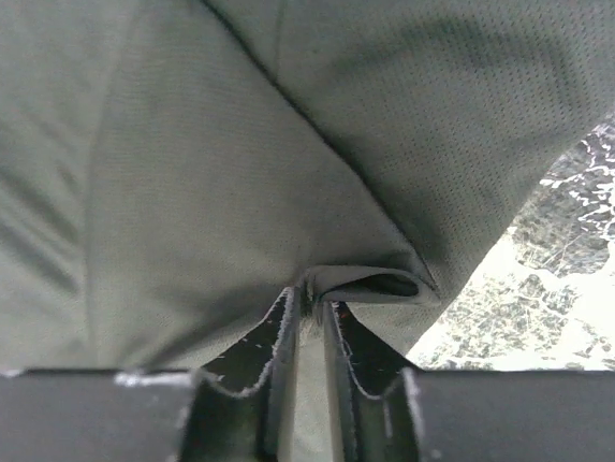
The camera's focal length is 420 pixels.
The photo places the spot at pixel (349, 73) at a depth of 11.8cm.
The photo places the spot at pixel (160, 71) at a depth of 12.6cm.
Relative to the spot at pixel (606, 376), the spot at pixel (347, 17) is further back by 7.7cm.
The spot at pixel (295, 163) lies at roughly 13.6cm from the camera.
